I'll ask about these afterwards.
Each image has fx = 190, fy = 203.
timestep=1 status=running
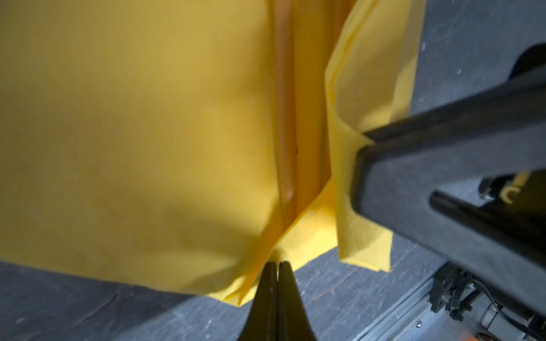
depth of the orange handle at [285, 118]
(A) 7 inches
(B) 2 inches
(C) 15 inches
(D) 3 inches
(D) 3 inches

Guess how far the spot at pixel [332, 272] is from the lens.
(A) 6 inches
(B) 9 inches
(A) 6 inches

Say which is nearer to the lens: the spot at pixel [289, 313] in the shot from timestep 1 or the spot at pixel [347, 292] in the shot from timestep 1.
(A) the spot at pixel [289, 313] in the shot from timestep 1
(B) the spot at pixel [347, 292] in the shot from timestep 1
(A) the spot at pixel [289, 313] in the shot from timestep 1

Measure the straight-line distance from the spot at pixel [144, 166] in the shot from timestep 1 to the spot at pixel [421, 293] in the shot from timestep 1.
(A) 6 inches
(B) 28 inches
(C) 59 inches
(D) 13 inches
(D) 13 inches

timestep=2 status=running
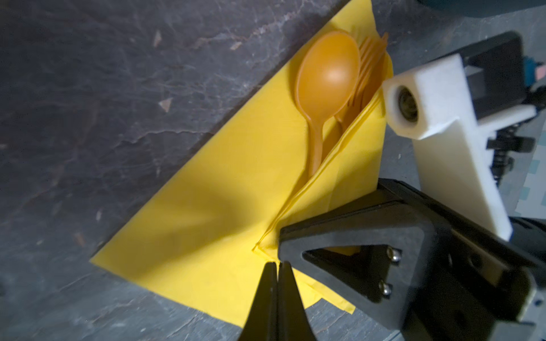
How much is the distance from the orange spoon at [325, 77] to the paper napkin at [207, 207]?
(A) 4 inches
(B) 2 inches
(A) 4 inches

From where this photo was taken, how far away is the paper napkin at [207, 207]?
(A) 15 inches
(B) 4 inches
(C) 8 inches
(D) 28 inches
(B) 4 inches

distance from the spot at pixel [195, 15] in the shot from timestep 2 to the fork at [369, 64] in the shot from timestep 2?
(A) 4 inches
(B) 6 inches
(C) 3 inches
(A) 4 inches

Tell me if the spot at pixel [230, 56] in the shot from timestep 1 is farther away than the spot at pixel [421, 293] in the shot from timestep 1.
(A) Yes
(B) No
(B) No

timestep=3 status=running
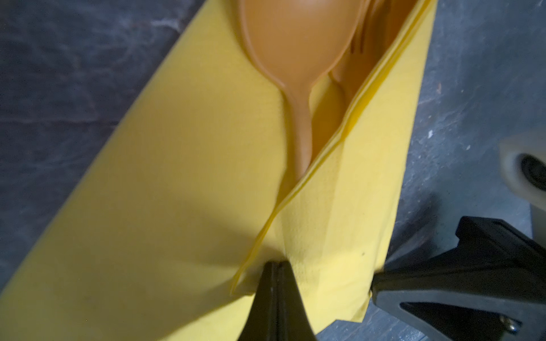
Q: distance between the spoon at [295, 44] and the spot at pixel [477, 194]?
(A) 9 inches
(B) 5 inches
(A) 9 inches

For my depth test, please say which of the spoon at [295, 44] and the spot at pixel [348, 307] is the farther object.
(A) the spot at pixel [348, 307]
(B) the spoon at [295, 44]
(A) the spot at pixel [348, 307]

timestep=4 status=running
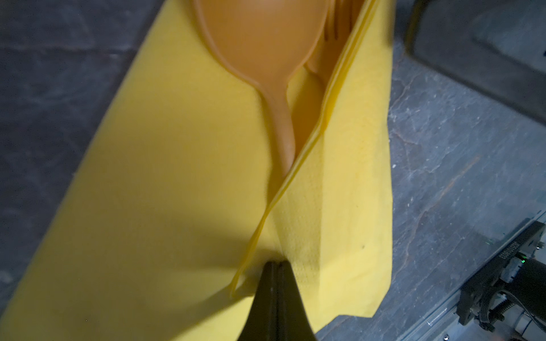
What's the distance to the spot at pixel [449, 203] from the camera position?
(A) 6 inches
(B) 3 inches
(A) 6 inches

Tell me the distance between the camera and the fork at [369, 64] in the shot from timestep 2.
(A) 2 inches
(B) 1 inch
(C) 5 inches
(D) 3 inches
(C) 5 inches

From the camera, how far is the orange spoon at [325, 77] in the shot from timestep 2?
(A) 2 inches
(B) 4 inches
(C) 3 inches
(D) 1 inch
(B) 4 inches

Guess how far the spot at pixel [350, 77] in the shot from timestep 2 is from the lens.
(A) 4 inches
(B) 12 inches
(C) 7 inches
(A) 4 inches

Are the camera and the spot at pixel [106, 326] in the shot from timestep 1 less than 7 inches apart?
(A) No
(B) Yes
(B) Yes

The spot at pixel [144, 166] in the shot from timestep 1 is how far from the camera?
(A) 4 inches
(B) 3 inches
(B) 3 inches

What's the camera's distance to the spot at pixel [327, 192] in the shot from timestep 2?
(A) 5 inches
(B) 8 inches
(A) 5 inches

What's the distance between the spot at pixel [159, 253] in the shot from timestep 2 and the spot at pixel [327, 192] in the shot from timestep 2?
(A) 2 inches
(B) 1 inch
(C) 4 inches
(C) 4 inches

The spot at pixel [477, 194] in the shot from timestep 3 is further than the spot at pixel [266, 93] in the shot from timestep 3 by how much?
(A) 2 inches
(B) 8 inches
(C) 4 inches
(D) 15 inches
(C) 4 inches

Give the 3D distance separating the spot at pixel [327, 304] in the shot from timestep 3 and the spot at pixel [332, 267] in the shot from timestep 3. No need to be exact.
1 inch

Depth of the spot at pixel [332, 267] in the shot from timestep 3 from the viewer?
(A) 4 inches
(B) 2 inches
(A) 4 inches

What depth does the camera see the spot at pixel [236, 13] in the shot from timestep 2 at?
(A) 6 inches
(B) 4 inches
(B) 4 inches

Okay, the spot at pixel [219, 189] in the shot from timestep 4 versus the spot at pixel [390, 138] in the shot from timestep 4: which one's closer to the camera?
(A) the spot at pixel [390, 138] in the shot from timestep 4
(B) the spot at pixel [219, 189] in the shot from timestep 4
(B) the spot at pixel [219, 189] in the shot from timestep 4

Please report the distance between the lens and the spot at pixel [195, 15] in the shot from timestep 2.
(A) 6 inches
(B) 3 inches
(B) 3 inches

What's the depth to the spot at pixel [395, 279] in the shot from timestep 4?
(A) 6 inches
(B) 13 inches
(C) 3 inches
(A) 6 inches

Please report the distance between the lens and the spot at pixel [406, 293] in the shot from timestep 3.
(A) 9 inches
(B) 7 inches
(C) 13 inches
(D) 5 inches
(D) 5 inches

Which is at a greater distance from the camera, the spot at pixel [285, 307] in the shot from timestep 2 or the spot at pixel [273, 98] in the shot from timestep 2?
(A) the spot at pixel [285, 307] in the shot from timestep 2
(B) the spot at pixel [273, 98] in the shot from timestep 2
(B) the spot at pixel [273, 98] in the shot from timestep 2

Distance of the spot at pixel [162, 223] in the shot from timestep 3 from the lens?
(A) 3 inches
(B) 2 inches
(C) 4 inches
(A) 3 inches

